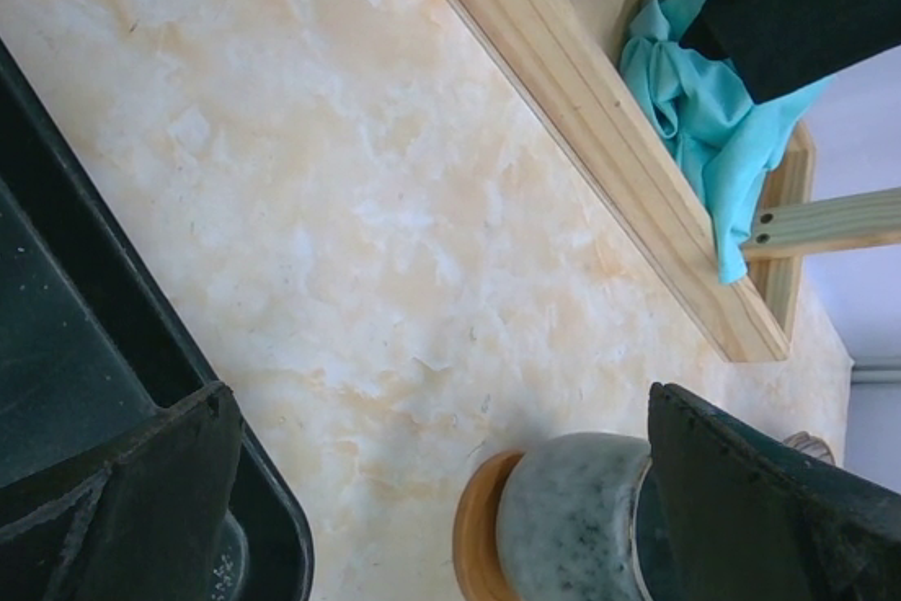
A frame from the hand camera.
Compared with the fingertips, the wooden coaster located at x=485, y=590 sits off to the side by 2.2 cm to the right.
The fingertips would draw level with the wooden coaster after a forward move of 4.0 cm.
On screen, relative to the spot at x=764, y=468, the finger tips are higher.
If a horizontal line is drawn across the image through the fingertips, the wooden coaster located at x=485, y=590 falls below it.
